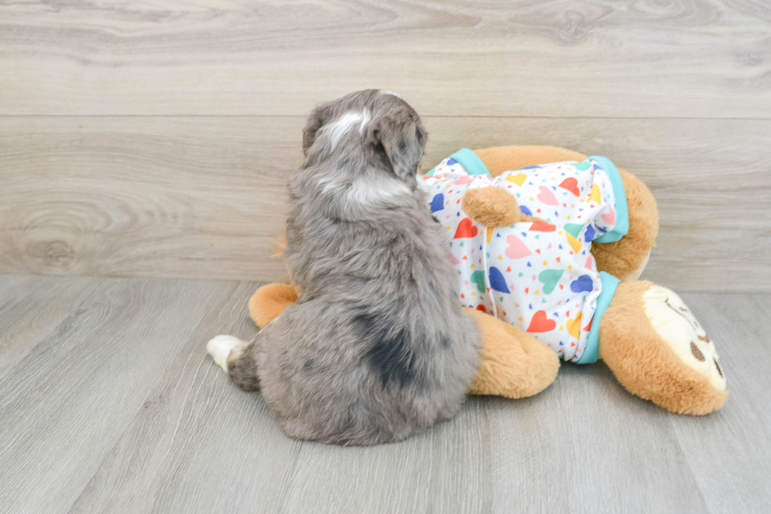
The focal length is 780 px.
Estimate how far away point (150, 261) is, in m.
0.772
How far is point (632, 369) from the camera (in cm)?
56.0
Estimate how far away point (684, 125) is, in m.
0.660
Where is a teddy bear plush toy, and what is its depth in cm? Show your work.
Position in the image: (560, 276)
Endpoints: (418, 182), (721, 371)
Span in the image = sqrt((721 - 418)^2 + (371 - 182)^2) = 357 px
Actual span ≈ 27.1 cm
Distance from the camera = focal length * actual span / span in the image = 780 * 27.1 / 357 = 59.2 cm
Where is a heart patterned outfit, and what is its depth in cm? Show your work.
Position in the image: (536, 251)
Endpoints: (461, 150), (598, 356)
Span in the image = sqrt((598 - 461)^2 + (356 - 150)^2) = 247 px
Actual span ≈ 18.9 cm
Distance from the camera = focal length * actual span / span in the image = 780 * 18.9 / 247 = 59.7 cm
